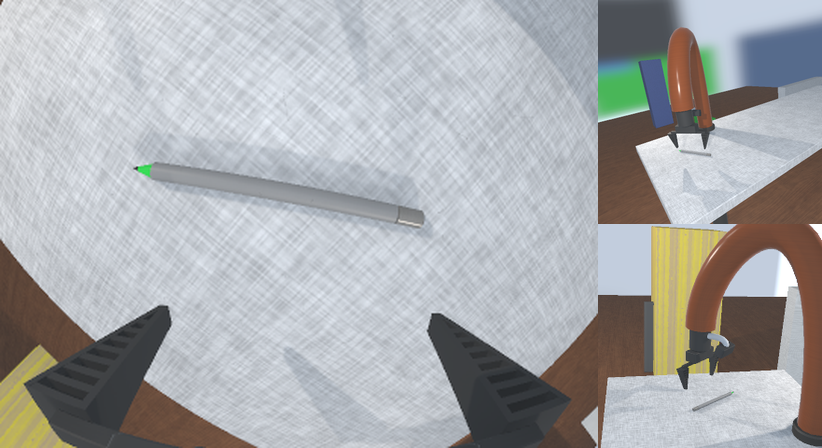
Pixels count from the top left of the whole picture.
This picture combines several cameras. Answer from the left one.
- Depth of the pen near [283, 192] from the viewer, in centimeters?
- 12.9 centimeters.
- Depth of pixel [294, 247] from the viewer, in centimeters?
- 14.5 centimeters.
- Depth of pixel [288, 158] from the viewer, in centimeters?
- 13.3 centimeters.
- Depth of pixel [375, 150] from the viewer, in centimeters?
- 13.1 centimeters.
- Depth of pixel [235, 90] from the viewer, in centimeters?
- 12.5 centimeters.
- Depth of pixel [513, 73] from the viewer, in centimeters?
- 11.6 centimeters.
